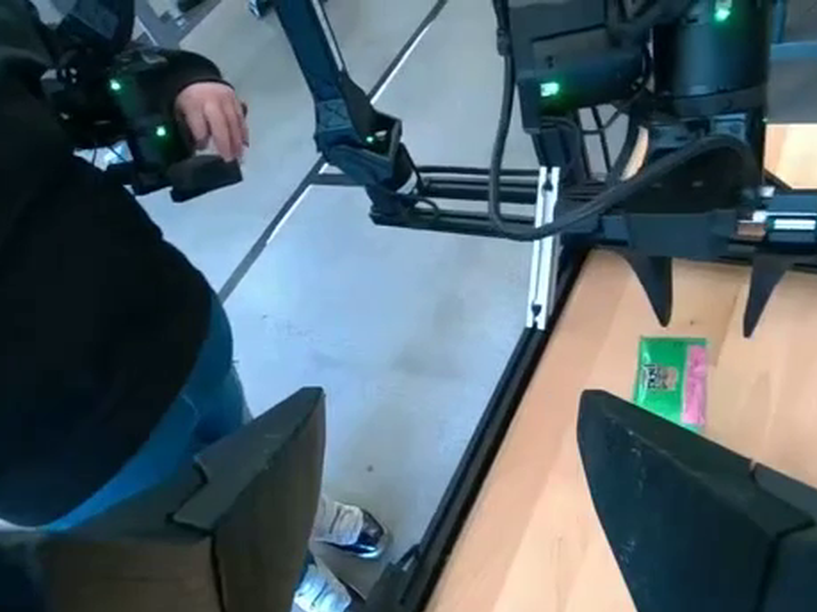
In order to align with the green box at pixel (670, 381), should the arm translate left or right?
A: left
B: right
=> B
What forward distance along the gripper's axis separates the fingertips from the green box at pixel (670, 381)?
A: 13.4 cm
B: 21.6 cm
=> B
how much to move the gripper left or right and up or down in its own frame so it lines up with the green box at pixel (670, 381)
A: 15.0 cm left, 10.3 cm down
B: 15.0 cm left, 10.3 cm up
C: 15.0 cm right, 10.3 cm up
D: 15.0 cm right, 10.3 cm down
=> D
